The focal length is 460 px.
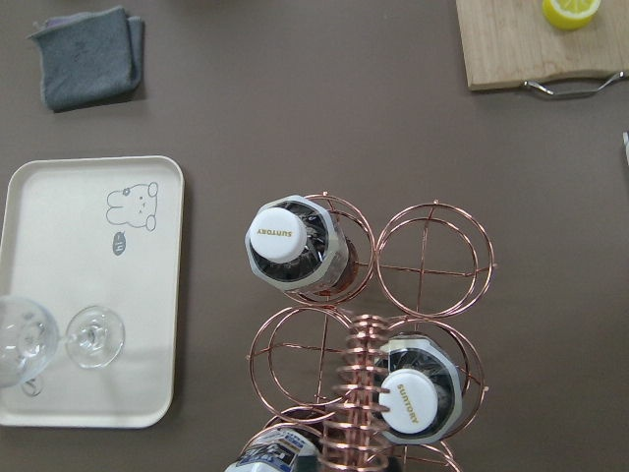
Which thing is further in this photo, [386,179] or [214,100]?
[214,100]

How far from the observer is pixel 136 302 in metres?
0.53

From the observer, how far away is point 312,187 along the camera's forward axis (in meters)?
0.54

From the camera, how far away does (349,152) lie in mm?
548

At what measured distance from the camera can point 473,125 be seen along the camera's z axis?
543 mm

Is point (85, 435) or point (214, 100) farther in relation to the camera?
point (214, 100)

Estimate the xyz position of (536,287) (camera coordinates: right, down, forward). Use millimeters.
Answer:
(244, 54, 504)

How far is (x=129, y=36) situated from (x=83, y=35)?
0.06 metres

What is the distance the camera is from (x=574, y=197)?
1.704 feet

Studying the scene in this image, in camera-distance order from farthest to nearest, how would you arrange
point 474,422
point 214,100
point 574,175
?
1. point 214,100
2. point 574,175
3. point 474,422

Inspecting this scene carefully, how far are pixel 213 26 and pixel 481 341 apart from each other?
507mm

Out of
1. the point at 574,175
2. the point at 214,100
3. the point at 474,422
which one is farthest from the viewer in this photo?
the point at 214,100

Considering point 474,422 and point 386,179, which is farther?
point 386,179

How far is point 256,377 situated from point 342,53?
1.324 feet

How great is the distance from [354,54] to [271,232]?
38.6cm

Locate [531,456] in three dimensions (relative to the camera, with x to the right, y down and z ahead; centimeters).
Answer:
(22.4, 22.6, 47.2)

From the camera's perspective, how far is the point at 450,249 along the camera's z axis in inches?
20.41

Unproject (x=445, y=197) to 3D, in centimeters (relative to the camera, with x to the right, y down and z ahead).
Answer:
(15.1, -4.8, 52.9)

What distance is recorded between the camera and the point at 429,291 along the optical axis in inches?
20.13

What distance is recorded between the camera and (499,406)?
1.586 ft

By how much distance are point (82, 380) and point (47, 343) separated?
0.495 feet

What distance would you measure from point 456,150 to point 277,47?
0.26 meters

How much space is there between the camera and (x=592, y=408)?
477 millimetres
